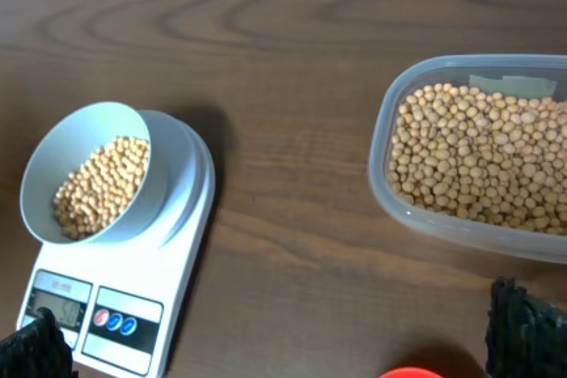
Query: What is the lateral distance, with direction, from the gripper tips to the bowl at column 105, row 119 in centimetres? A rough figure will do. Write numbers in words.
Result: thirteen centimetres left
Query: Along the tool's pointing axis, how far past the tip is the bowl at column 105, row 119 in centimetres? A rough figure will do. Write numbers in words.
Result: twenty-seven centimetres
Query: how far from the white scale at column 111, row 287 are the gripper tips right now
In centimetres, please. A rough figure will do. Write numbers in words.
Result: twenty-nine centimetres
